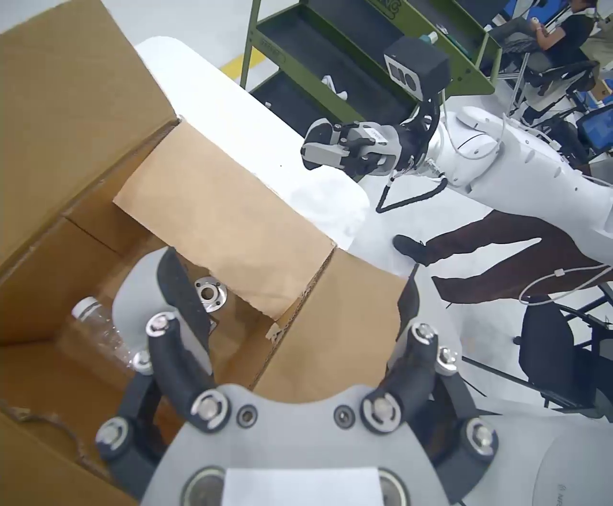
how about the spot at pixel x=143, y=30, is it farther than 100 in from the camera No
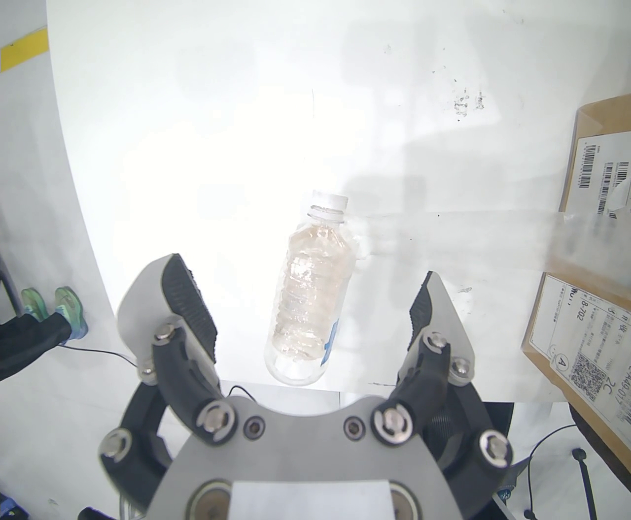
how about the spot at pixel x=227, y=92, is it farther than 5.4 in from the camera Yes
